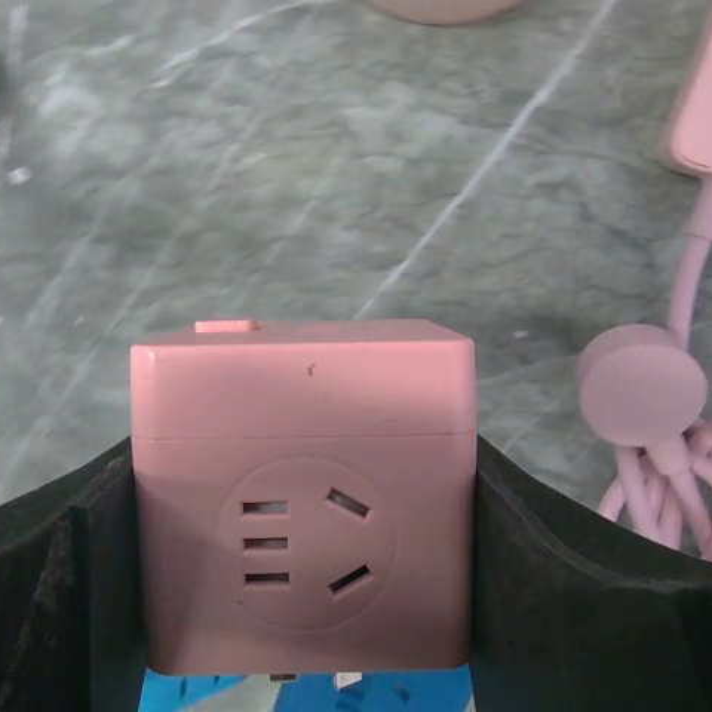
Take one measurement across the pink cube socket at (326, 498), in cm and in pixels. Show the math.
True size ≈ 5.6 cm
Opposite edges: (138, 498), (472, 498)
Size in the image = 472 - 138 = 334 px
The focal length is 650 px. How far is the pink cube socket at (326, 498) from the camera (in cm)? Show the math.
Distance from the camera = focal length × true size / size in the image = 650 × 5.6 / 334 = 10.9 cm
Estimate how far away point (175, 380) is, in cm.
10.5
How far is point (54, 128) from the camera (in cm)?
24.5
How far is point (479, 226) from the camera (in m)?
0.229
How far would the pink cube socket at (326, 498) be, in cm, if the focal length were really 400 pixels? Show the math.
Distance from the camera = focal length × true size / size in the image = 400 × 5.6 / 334 = 6.7 cm
